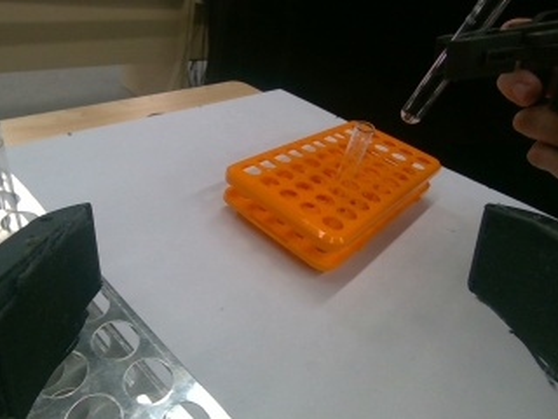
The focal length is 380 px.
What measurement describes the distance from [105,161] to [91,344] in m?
0.278

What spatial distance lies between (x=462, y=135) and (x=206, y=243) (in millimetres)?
953

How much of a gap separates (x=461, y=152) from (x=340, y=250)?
0.900 meters

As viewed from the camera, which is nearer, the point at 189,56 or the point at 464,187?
the point at 464,187

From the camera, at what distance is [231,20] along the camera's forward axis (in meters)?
1.388

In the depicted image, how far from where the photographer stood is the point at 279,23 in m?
1.418

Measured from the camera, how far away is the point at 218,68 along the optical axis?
1478 millimetres

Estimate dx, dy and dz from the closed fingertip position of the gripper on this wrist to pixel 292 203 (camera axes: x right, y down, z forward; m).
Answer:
(0.011, -0.007, 0.201)

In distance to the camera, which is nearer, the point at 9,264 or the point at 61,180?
the point at 9,264

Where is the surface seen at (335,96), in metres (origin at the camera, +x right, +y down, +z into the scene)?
(0.191, -0.387, 1.325)

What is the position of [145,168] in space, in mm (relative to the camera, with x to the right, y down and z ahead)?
(-141, -43, 389)

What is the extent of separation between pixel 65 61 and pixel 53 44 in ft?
0.266

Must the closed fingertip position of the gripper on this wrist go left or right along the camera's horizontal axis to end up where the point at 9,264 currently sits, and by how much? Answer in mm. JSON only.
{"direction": "left", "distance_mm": 45}

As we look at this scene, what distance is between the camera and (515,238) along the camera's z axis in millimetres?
85

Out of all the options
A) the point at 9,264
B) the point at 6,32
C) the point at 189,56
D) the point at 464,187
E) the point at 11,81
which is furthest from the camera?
the point at 11,81

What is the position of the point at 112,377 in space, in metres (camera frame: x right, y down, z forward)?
(-0.064, 0.065, 0.140)

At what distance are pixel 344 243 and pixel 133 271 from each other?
0.162 meters

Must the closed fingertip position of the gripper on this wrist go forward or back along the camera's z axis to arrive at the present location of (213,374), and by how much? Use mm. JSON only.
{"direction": "forward", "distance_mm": 117}

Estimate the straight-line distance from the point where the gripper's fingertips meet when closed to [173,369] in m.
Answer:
0.085

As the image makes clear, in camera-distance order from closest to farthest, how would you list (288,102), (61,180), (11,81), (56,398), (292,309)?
(56,398) < (292,309) < (61,180) < (288,102) < (11,81)

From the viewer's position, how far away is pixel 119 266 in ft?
0.907

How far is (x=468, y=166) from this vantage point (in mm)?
1069

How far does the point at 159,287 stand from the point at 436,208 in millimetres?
341

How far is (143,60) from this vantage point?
5.557ft

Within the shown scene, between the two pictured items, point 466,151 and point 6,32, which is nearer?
point 466,151

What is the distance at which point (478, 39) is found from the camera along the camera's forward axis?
0.238 meters

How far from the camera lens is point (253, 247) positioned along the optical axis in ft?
1.089
